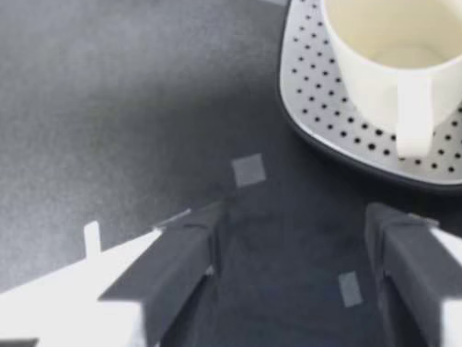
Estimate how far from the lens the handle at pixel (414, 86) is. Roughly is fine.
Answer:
It's roughly 10 inches from the lens.
